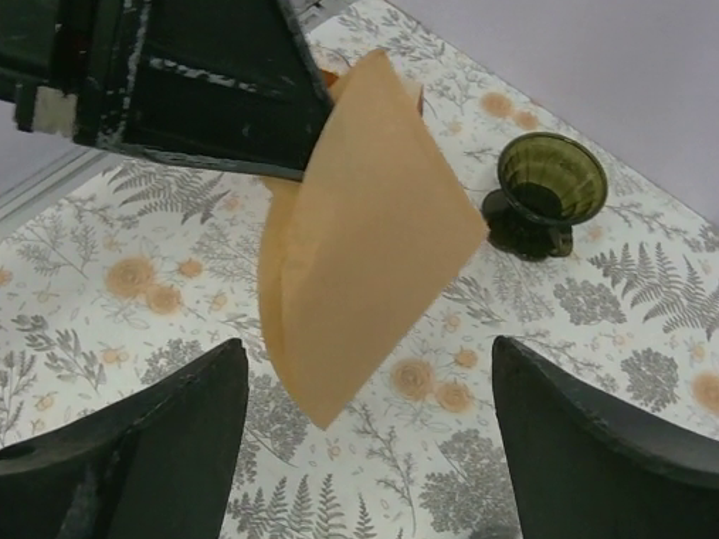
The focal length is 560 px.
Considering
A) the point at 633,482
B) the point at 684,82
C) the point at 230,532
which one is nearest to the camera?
the point at 633,482

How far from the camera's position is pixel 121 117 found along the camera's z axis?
0.132 meters

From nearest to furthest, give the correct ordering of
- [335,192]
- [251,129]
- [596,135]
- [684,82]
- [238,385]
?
[238,385] < [251,129] < [335,192] < [684,82] < [596,135]

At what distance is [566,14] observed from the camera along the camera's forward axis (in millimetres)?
573

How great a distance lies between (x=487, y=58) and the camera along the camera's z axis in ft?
2.230

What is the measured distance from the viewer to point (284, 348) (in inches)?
8.19

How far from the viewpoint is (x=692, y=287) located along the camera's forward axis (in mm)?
566

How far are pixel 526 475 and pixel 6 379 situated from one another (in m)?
0.498

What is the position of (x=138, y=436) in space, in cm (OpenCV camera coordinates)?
(-3.3, 2.5, 8.2)

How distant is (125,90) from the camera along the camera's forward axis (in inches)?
5.08

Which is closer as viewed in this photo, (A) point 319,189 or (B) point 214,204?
(A) point 319,189

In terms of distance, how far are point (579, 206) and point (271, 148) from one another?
17.23 inches

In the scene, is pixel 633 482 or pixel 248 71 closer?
pixel 633 482

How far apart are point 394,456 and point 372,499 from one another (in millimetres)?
40

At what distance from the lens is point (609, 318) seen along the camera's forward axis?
542 millimetres

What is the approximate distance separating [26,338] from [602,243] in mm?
567

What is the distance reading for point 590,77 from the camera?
1.963 feet

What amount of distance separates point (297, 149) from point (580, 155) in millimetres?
437

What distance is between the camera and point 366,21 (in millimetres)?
712

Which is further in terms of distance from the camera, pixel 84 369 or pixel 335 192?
pixel 84 369

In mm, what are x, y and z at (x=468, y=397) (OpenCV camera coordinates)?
(98, 115, 495)

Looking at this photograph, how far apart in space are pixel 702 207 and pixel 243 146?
1.990 feet

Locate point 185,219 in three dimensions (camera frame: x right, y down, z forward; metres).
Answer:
(-0.174, -0.050, 0.561)
